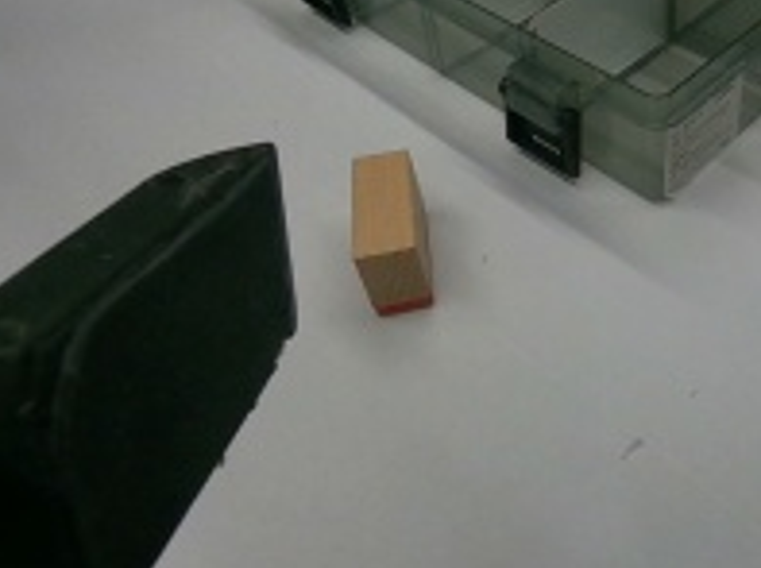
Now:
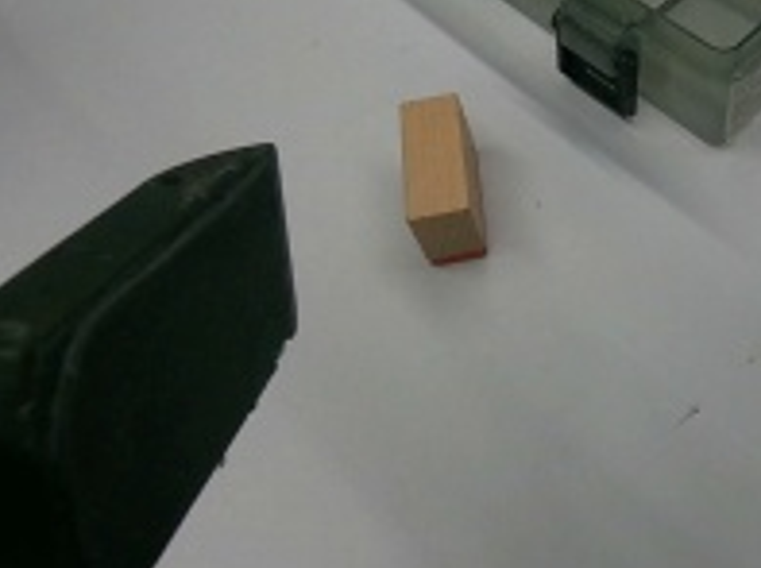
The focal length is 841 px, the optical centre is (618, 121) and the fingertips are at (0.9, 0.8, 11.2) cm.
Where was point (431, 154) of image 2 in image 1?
[380, 201]
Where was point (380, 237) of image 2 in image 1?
[329, 291]
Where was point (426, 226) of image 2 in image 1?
[373, 266]
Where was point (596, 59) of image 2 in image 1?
[541, 119]
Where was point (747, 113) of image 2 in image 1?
[685, 170]
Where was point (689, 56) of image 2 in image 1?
[625, 105]
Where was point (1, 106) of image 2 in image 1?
out of view
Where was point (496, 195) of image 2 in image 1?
[443, 250]
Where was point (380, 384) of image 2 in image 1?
[322, 428]
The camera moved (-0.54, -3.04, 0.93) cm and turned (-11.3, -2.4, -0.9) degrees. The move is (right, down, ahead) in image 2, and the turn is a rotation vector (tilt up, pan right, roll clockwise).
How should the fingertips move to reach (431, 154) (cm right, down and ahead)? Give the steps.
In image 1: (380, 201)
Lens distortion: small
Without the rotation = (380, 201) rotated by (11.3, 2.4, 0.9) degrees = (418, 31)
Disparity in y = 31 - 154 = -123 px
Pixels from centre = 31 - 121 = -90 px
Depth = (focal length * move down - pixels from centre * move ahead) / disparity = (841 * (-3.04) - (-90) * 0.93) / (-123) = (-2556.64 - (-83.7)) / (-123) = -2472.94 / (-123) = 20.1 cm
Right of the camera = (x - centre x) * depth / focal length = (431 - 618) * 20.1 / 841 = -4.5 cm
Down from the camera = (y - centre y) * depth / focal length = (154 - 121) * 20.1 / 841 = 0.8 cm
Offset = (right, down, depth) - fingertips = (-4.5, 0.8, 20.1) - (0.9, 0.8, 11.2) = (-5.4, 0.0, 8.9) cm
Would the fingertips close on that exact spot? no
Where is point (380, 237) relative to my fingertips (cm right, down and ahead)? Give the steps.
In image 1: (329, 291)
Lens distortion: small
Without the rotation = (329, 291) rotated by (11.3, 2.4, 0.9) degrees = (372, 118)
Disparity in y = 118 - 237 = -119 px
Pixels from centre = 118 - 121 = -3 px
Depth = (focal length * move down - pixels from centre * move ahead) / disparity = (841 * (-3.04) - (-3) * 0.93) / (-119) = (-2556.64 - (-2.79)) / (-119) = -2553.85 / (-119) = 21.5 cm
Right of the camera = (x - centre x) * depth / focal length = (380 - 618) * 21.5 / 841 = -6.1 cm
Down from the camera = (y - centre y) * depth / focal length = (237 - 121) * 21.5 / 841 = 3.0 cm
Offset = (right, down, depth) - fingertips = (-6.1, 3.0, 21.5) - (0.9, 0.8, 11.2) = (-7.0, 2.2, 10.3) cm
Would the fingertips close on that exact spot? no
